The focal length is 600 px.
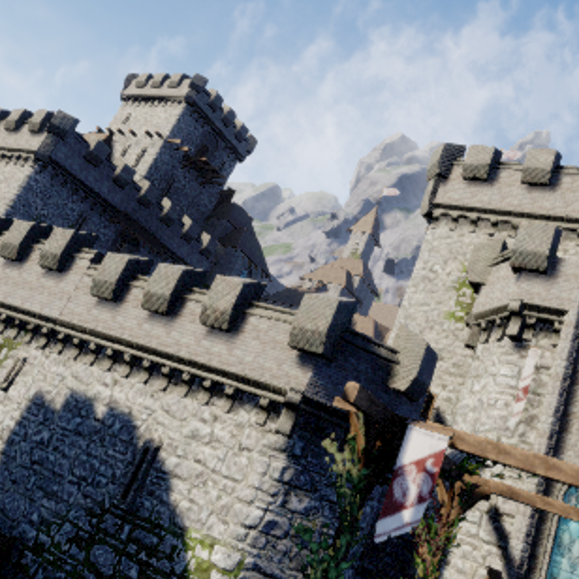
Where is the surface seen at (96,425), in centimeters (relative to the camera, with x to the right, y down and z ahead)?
(-673, 483, 2340)

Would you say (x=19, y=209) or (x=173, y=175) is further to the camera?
(x=173, y=175)

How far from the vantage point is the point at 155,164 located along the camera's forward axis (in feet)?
201

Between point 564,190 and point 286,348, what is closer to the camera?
point 286,348

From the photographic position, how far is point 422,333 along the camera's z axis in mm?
26802

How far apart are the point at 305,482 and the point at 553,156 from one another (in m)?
18.4

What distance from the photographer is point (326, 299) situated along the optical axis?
1954 cm

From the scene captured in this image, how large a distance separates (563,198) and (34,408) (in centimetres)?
2379

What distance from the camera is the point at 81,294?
86.7ft

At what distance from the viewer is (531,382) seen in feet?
66.3

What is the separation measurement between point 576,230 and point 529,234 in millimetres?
5258

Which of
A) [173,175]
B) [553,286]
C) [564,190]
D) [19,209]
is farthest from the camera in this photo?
[173,175]

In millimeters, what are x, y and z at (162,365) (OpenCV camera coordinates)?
(-4388, 2666, 22901)

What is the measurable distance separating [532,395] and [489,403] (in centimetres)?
159

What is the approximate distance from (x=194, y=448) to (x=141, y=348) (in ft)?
15.1

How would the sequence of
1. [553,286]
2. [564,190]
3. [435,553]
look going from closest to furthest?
[435,553] → [553,286] → [564,190]

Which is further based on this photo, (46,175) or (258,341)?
(46,175)

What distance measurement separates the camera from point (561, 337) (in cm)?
1989

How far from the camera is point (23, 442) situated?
976 inches

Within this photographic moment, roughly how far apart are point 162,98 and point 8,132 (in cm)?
1903

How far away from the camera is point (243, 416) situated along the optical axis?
20.5 metres

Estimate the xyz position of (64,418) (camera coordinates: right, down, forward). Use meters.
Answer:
(-8.14, 4.70, 24.35)

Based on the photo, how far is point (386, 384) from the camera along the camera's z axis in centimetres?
1989
